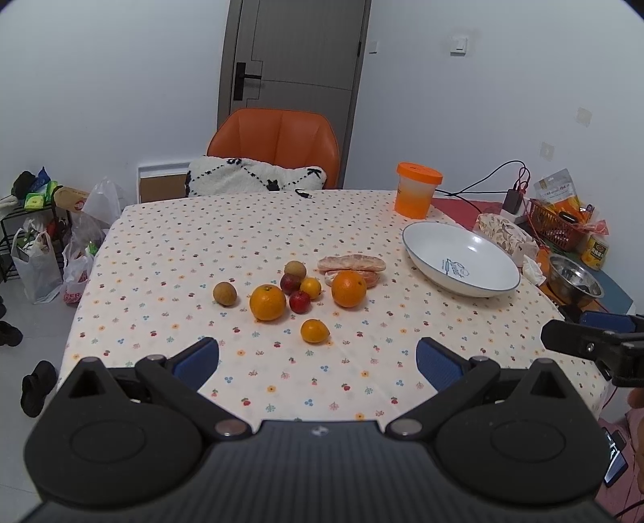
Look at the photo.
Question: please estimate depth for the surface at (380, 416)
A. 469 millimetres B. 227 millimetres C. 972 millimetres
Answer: B

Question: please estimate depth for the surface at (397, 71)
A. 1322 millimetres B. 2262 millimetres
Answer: A

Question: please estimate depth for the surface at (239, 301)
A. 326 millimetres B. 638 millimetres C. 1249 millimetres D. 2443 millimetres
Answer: A

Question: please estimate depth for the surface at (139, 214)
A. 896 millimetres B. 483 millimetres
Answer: B

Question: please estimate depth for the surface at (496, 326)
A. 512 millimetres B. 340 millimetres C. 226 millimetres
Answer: B

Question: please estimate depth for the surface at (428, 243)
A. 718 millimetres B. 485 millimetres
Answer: B

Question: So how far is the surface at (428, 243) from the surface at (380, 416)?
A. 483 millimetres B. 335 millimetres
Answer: B

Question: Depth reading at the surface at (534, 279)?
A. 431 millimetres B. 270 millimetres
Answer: A

